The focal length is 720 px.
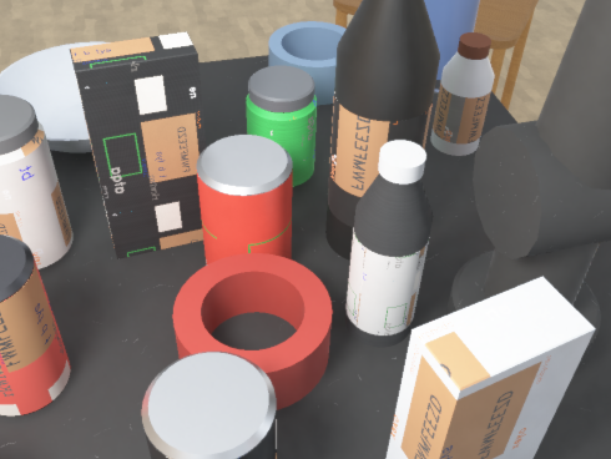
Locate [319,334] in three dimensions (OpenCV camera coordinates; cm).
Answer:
(1.0, 7.5, 50.8)

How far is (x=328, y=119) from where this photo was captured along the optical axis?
79.0 centimetres

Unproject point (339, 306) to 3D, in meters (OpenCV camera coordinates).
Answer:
(0.028, 0.064, 0.592)

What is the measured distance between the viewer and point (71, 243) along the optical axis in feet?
2.06

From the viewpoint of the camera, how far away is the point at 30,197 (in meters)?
0.56

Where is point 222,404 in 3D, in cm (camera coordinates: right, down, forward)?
(-4.6, 9.6, 39.3)

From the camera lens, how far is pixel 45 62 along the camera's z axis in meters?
0.79

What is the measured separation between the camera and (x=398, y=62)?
49.8 centimetres

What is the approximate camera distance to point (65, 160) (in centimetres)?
72.4

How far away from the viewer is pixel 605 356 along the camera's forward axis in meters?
0.56

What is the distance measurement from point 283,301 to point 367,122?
0.15 meters

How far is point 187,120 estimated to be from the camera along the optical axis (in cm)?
55.6

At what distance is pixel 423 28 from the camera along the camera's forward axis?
1.635 feet
